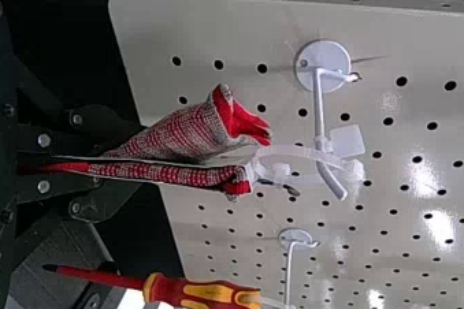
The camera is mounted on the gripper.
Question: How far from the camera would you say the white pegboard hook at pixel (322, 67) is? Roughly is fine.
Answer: about 184 mm

